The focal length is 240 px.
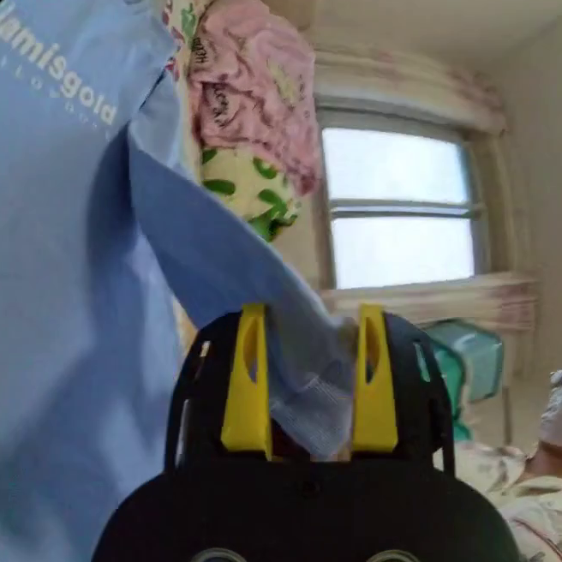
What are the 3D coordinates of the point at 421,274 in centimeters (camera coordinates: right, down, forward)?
(125.0, -7.3, 191.0)

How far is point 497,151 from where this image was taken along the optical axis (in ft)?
5.109

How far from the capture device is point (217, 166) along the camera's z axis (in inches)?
31.53

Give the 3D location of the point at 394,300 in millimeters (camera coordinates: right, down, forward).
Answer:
(779, 126, 1532)

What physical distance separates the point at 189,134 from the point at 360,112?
179.7cm

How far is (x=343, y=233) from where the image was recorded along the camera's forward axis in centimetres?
183.9

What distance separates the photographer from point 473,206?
73.17 inches

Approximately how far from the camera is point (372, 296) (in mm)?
1512

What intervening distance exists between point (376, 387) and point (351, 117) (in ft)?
7.573

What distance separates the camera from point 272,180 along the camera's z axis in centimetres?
92.9

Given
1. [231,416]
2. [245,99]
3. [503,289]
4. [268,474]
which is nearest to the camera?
[268,474]

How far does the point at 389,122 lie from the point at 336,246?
4.216ft

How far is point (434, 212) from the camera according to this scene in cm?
187.8

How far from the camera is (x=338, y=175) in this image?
1820 mm

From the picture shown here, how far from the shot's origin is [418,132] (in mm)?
1792

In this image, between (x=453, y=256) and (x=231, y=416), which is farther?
(x=453, y=256)

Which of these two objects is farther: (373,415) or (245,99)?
(245,99)

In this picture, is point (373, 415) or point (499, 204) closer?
point (373, 415)

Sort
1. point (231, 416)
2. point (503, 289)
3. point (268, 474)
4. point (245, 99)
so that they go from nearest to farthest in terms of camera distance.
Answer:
point (268, 474), point (231, 416), point (245, 99), point (503, 289)

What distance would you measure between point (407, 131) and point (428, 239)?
1041 millimetres

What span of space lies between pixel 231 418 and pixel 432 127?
275.0 centimetres

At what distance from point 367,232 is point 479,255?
131.4cm

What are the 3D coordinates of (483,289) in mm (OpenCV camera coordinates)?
(1655, 39, 1530)
